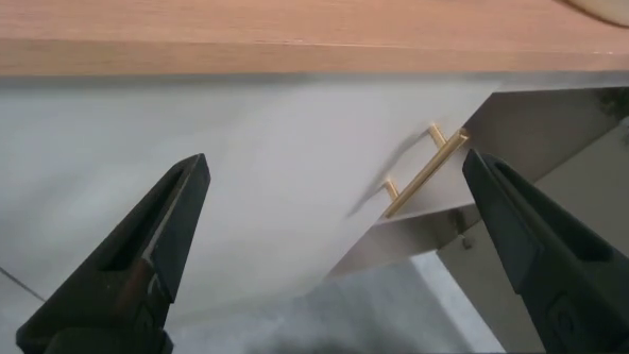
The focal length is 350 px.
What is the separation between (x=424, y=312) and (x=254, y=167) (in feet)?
2.843

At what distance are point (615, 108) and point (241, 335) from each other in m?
0.818

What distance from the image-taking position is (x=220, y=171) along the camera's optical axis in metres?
0.219

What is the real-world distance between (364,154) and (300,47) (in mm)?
147

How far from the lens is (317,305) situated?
862 mm

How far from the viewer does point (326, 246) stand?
47.8 centimetres

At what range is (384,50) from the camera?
6.73 inches

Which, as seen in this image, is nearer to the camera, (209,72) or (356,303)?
(209,72)

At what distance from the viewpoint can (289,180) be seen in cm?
26.5

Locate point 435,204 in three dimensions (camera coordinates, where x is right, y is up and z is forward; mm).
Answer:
(215, -49, 617)

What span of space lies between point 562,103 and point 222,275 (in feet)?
2.047

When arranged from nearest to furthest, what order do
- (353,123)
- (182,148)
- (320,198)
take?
(182,148), (353,123), (320,198)

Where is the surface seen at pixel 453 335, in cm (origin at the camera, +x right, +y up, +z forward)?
(37.2, -42.6, 92.0)

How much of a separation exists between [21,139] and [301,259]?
0.383m

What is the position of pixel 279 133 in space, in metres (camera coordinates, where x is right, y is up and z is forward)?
(-0.021, 0.027, 0.210)

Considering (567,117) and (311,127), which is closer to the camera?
(311,127)

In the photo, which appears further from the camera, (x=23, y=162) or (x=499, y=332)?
(x=499, y=332)

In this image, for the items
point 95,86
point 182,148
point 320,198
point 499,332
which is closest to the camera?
point 95,86

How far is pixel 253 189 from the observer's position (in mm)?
254

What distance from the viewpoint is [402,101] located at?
0.786ft

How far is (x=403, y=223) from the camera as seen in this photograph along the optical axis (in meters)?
0.917

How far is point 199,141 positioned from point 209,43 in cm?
6.4

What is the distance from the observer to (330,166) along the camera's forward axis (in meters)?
0.275
